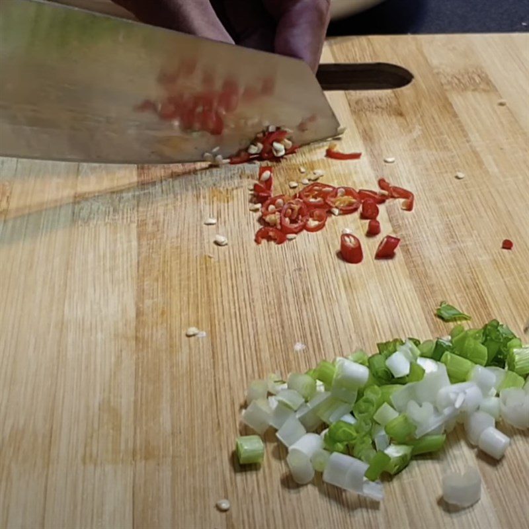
Between the white scallion piece located at [462, 488] and the red chili slice located at [344, 200], the object deeper in the scene is the red chili slice.
The physical width of the red chili slice located at [344, 200] comes out to one centimetre.
The depth of the chopped green onion located at [427, 444] is twenty-nine centimetres.
